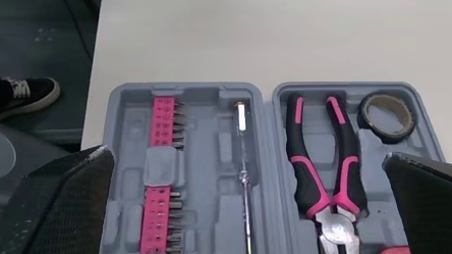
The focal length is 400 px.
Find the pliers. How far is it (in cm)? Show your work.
Position in the image: (335, 212)
Opposite edges: (296, 201), (363, 191)
Size in pixels = sqrt((363 - 296)^2 + (201 - 191)^2) = 68 px
Physical size ≈ 4.7 cm
Distance from the camera = focal length * physical size / size in pixels = 400 * 4.7 / 68 = 27.6 cm
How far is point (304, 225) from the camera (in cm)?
25.8
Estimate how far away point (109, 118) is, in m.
0.304
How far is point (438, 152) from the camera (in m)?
0.286
